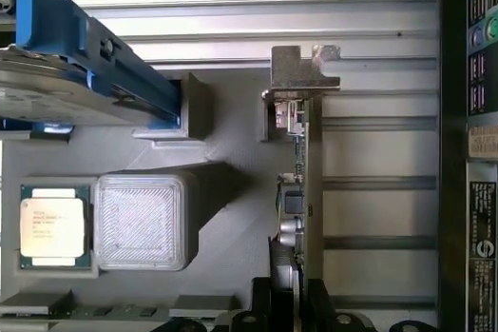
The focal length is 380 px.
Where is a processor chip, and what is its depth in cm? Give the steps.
Pixel: (51, 220)
Opposite edges: (20, 227), (84, 227)
Size in pixels = 84 - 20 = 64 px
True size ≈ 4.0 cm
Distance from the camera = focal length × true size / size in pixels = 380 × 4.0 / 64 = 23.8 cm
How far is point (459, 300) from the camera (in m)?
0.216
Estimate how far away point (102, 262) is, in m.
0.100
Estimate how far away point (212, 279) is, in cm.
23.7
